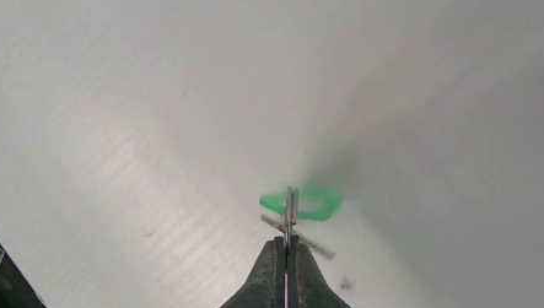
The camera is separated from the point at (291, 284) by 4.3 in.
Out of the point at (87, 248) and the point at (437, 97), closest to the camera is the point at (437, 97).
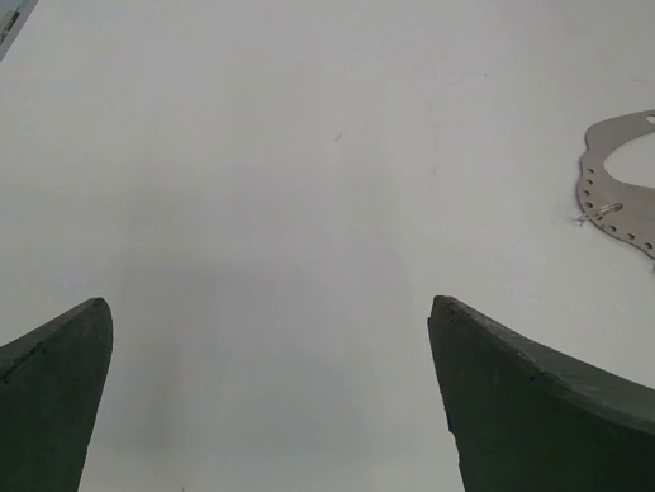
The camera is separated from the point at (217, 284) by 10.8 in.
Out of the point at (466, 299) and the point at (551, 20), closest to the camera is the point at (466, 299).
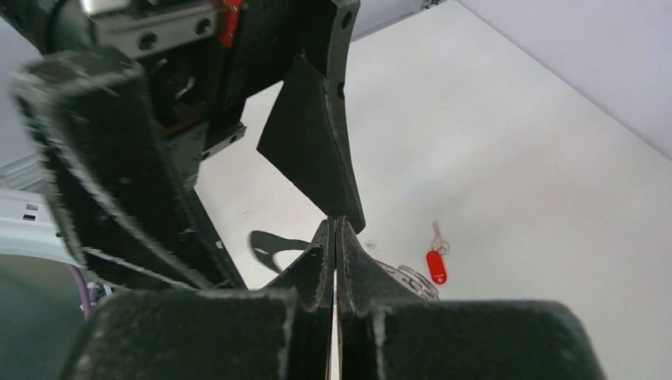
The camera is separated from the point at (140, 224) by 3.7 in.
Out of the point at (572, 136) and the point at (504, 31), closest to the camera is the point at (572, 136).
